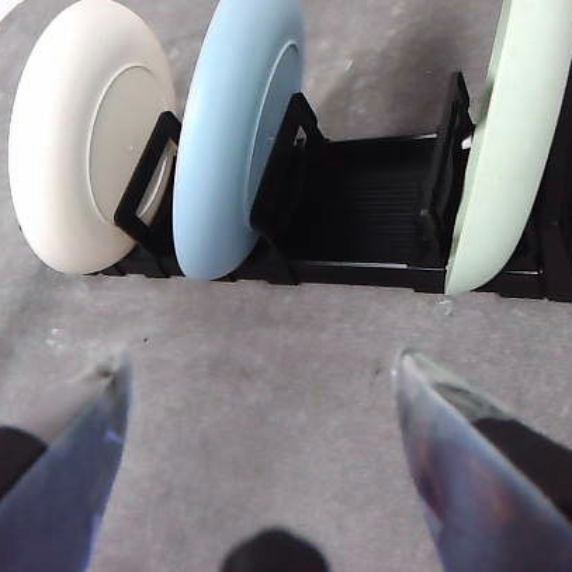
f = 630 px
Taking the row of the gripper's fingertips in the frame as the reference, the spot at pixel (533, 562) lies below it.
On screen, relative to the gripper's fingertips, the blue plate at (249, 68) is higher.
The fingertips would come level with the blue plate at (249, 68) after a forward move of 22 centimeters.
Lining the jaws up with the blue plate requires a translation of 1 centimeter to the left and 4 centimeters up.
